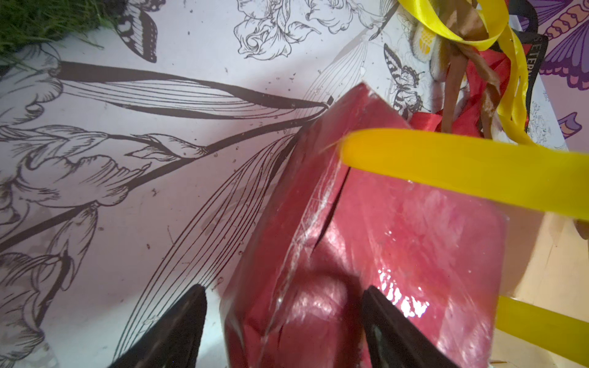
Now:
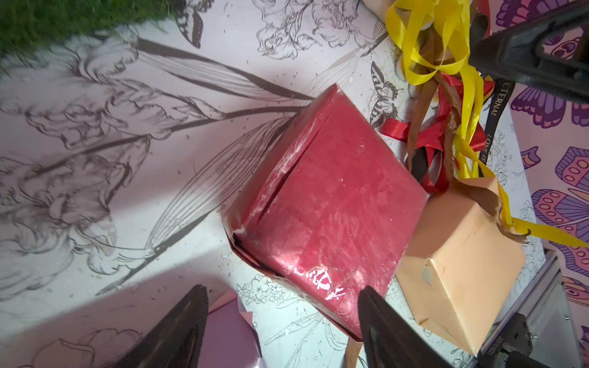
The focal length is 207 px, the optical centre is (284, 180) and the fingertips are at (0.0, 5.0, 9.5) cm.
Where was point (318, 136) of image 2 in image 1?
[351, 175]
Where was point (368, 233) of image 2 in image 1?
[441, 302]
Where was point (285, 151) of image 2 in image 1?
[304, 206]
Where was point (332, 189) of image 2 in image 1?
[378, 249]
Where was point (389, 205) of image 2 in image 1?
[461, 250]
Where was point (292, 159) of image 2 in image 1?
[318, 220]
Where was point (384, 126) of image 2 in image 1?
[411, 122]
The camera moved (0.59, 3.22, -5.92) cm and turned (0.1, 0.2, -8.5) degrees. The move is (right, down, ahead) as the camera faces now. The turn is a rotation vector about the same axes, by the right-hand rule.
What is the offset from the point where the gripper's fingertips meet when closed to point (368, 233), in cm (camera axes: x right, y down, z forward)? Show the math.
In image 1: (441, 302)
Lens distortion: small
Without the rotation = (441, 302) rotated by (-0.1, -0.2, 8.5) degrees = (420, 324)
Disparity in y = 324 − 233 = 91 px
Pixels from centre = 324 − 180 = 144 px
Depth = (focal length × move down − pixels from centre × move ahead) / disparity = (207 × 3.22 − 144 × (-5.92)) / 91 = (666.54 − (-852.48)) / 91 = 1519.02 / 91 = 16.7 cm
Right of the camera ≈ 6.8 cm
Down from the camera ≈ 4.0 cm
From the fingertips = (right, down, depth) − fingertips = (6.8, 4.0, 16.7) − (0.0, 5.0, 9.5) = (6.8, -1.0, 7.2) cm
Would closing now pinch that exact spot? no
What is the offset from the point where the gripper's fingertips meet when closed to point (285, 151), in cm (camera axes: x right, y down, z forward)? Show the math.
In image 1: (304, 206)
Lens distortion: small
Without the rotation = (304, 206) rotated by (-0.1, -0.2, 8.5) degrees = (299, 209)
Disparity in y = 209 − 151 = 58 px
Pixels from centre = 209 − 180 = 29 px
Depth = (focal length × move down − pixels from centre × move ahead) / disparity = (207 × 3.22 − 29 × (-5.92)) / 58 = (666.54 − (-171.68)) / 58 = 838.22 / 58 = 14.5 cm
Right of the camera = (x − centre x) × depth / focal length = (285 − 284) × 14.5 / 207 = 0.1 cm
Down from the camera = (y − centre y) × depth / focal length = (151 − 180) × 14.5 / 207 = -2.0 cm
From the fingertips = (right, down, depth) − fingertips = (0.1, -2.0, 14.5) − (0.0, 5.0, 9.5) = (0.1, -7.0, 5.0) cm
Would closing now pinch that exact spot? no
